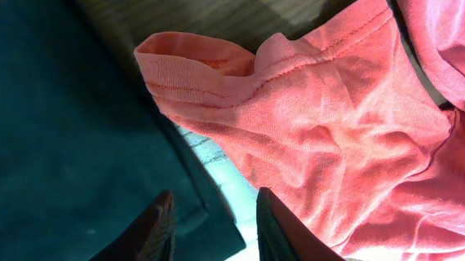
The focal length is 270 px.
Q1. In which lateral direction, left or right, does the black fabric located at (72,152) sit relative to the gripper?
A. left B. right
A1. A.

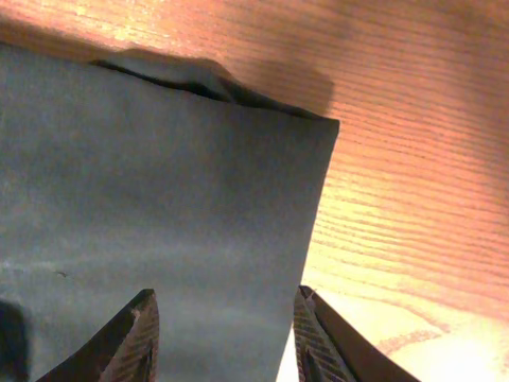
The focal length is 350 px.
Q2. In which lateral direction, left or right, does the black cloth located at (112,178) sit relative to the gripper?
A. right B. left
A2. B.

